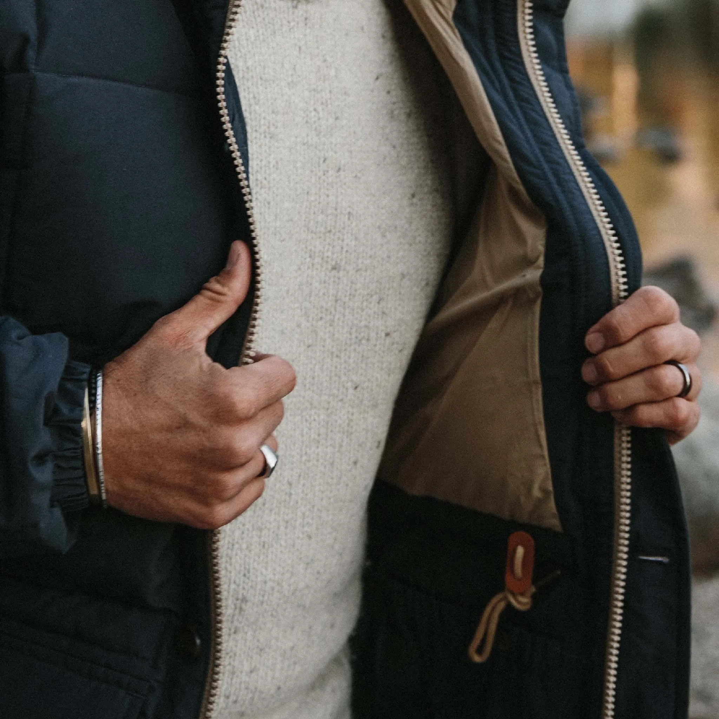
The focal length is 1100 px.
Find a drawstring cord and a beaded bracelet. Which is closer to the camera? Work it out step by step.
Drawstring cord: at (507, 594), depth ≈ 66.4 cm
Beaded bracelet: at (99, 441), depth ≈ 54.0 cm
Comparison: 54.0 < 66.4
Closer to the camera: beaded bracelet
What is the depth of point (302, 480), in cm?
63.4
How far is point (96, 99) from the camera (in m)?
0.541
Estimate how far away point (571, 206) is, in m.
0.608
